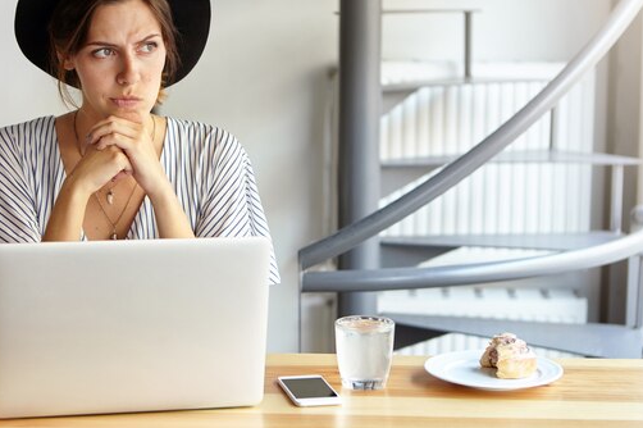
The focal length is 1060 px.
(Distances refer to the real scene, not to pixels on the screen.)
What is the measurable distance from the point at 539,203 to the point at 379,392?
2699mm

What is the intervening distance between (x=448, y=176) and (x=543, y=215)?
1.16 m

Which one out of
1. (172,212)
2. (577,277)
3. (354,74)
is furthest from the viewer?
(577,277)

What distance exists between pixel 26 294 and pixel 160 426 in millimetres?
237

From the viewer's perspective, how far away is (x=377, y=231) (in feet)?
9.99

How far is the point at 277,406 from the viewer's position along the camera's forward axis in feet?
4.68

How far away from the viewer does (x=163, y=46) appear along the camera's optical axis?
1.95 metres

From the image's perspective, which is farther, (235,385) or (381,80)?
(381,80)

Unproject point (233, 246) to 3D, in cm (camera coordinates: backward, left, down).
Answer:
(-136, 11, 4)

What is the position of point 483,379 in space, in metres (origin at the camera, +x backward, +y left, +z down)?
(-1.52, -0.23, 0.24)

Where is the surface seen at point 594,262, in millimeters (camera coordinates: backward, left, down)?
(-3301, -843, 148)

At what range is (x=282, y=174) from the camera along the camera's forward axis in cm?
425

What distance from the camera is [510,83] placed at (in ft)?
13.1

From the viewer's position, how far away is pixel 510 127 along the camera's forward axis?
3038mm

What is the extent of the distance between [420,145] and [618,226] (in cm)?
78

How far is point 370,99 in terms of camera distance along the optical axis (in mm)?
3584

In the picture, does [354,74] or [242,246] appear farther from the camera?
[354,74]

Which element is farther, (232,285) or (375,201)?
(375,201)

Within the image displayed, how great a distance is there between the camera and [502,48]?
4155mm

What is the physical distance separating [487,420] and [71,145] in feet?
3.43

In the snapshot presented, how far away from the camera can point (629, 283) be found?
3.65 m

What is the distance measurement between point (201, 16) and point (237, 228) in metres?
0.43

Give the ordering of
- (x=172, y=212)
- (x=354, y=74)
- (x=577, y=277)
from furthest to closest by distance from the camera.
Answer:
(x=577, y=277) → (x=354, y=74) → (x=172, y=212)
